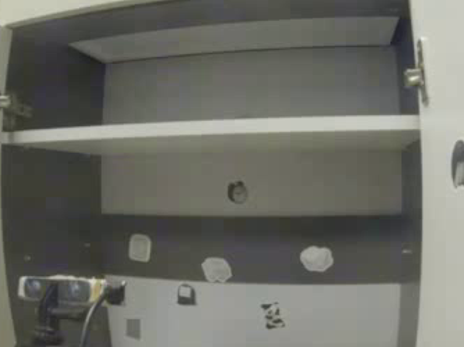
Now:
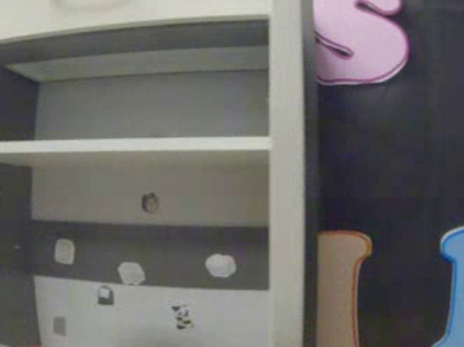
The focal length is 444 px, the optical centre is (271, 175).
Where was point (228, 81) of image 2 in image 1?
[319, 57]
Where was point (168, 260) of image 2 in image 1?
[258, 254]
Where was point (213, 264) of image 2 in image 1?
[308, 257]
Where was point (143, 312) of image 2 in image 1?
[229, 312]
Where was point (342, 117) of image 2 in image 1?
hidden
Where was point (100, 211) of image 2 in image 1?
[180, 203]
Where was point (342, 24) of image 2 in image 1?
out of view
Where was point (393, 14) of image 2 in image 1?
out of view
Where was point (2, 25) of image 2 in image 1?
out of view
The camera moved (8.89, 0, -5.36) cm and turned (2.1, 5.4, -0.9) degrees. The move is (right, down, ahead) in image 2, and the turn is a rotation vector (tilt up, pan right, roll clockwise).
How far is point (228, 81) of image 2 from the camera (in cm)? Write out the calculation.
In image 1: (319, 57)
Lens distortion: too large to triangulate
Depth by eye: about 75.7 cm
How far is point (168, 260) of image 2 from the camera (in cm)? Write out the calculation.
In image 1: (258, 254)
Lens distortion: too large to triangulate
Depth by eye: about 73.9 cm
